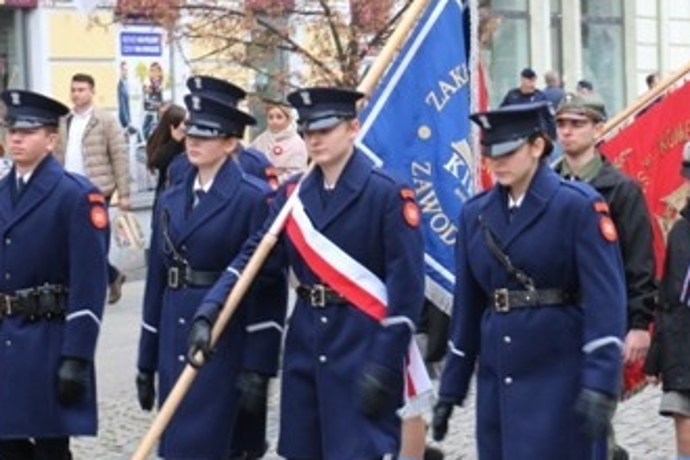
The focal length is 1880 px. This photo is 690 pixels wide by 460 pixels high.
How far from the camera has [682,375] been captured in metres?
6.97

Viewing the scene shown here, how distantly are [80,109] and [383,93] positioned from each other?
6.37 m

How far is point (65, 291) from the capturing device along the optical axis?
710cm

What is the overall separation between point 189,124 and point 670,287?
6.29 feet

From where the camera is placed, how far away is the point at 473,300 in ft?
20.6

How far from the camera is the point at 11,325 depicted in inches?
279

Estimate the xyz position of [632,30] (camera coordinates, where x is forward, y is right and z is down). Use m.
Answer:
(29.58, 4.55, -3.16)

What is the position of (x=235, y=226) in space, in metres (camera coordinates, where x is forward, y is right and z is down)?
(7.00, -0.41, -0.01)

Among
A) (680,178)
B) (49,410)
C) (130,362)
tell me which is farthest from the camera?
(130,362)

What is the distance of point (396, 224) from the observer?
6.42 meters

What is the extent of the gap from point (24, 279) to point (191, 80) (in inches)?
38.6

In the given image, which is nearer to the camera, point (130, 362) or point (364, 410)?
point (364, 410)

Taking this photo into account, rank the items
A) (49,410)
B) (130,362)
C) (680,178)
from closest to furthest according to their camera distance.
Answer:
1. (49,410)
2. (680,178)
3. (130,362)

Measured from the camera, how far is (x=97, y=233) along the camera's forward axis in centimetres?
704

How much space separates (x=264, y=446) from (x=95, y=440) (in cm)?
340

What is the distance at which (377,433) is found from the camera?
20.8 ft

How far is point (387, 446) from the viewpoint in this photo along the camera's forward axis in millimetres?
6325

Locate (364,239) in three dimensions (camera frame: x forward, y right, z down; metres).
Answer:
(6.46, 0.07, 0.03)

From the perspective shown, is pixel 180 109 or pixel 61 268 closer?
pixel 61 268

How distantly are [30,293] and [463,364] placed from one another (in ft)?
5.83

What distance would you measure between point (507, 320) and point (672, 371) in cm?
120

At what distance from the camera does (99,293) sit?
274 inches

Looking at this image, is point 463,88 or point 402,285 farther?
point 463,88
